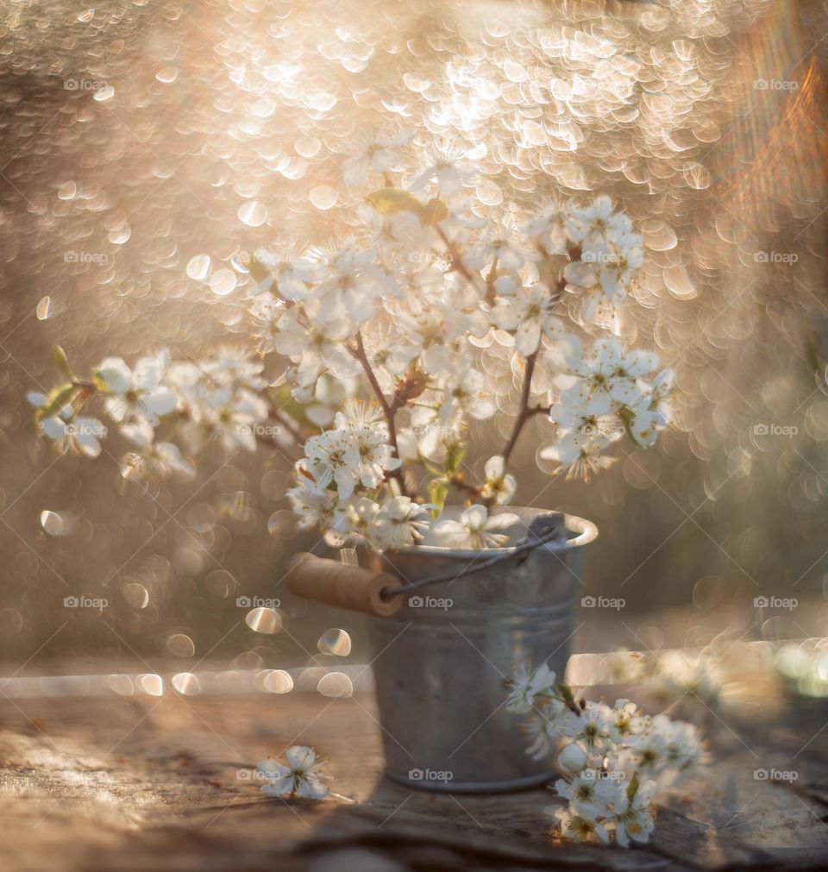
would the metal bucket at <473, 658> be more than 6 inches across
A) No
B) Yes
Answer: A
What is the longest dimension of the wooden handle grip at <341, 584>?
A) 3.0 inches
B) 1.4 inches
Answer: B
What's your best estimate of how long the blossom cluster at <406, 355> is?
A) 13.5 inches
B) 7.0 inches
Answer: B
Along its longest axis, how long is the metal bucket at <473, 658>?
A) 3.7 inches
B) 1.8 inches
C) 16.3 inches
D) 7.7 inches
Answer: A
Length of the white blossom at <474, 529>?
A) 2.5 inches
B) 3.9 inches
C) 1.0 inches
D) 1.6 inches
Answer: C
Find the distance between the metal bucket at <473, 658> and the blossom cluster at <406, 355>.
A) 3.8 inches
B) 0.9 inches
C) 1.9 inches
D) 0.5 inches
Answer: A
